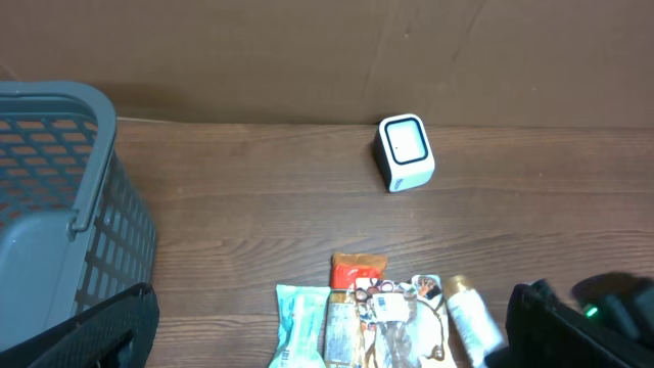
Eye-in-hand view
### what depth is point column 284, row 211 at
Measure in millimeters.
Close to 610 mm.

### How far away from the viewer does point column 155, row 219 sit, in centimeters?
Looks like 57.8 cm.

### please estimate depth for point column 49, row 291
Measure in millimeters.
It's 504 mm away.

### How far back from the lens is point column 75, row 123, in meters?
It's 0.392 m away.

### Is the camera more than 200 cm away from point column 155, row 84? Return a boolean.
false

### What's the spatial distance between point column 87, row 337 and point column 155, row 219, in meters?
Around 0.572 m, point to point.

